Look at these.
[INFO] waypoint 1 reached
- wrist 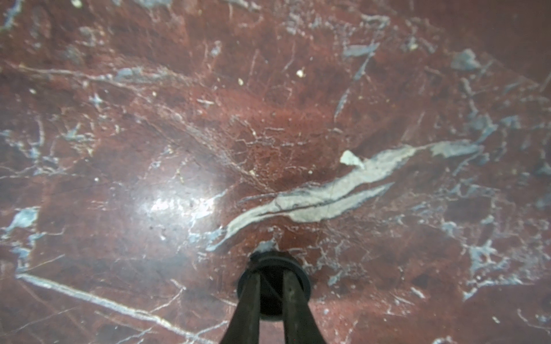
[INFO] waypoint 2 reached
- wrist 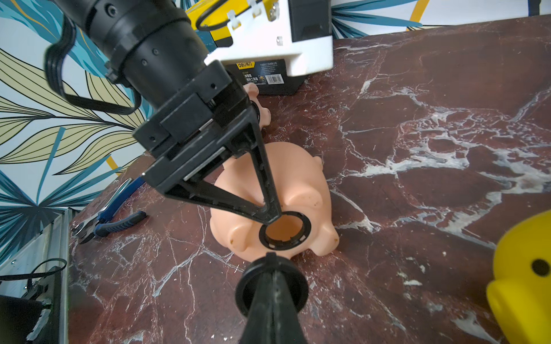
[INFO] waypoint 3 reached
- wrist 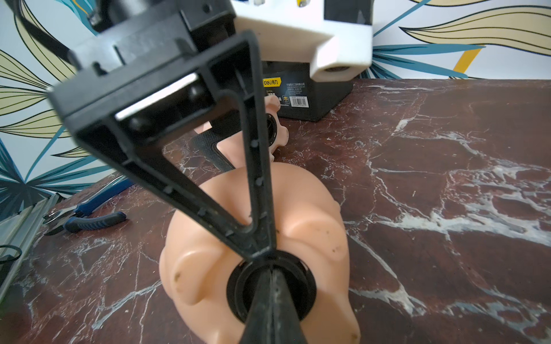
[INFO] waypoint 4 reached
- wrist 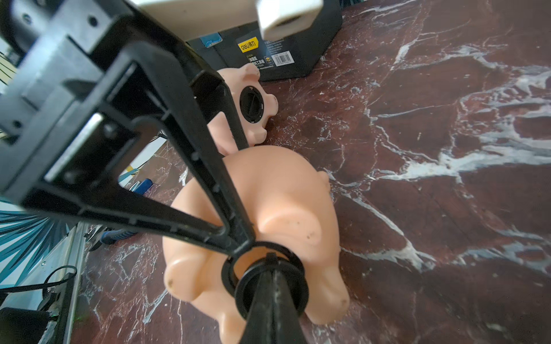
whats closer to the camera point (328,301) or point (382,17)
point (328,301)
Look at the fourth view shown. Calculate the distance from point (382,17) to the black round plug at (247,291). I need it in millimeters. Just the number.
399
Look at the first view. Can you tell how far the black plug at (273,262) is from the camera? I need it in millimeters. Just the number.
93
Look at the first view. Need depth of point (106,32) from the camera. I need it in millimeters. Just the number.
71
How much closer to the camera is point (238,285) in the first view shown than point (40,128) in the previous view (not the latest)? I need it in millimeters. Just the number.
337
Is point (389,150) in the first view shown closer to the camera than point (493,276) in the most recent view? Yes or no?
yes
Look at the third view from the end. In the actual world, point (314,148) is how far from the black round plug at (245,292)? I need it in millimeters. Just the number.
226
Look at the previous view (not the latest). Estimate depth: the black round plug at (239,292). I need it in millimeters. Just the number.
89
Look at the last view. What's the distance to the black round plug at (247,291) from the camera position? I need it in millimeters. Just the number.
89
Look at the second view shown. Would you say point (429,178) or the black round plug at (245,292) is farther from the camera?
point (429,178)
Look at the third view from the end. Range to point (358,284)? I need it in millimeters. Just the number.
172
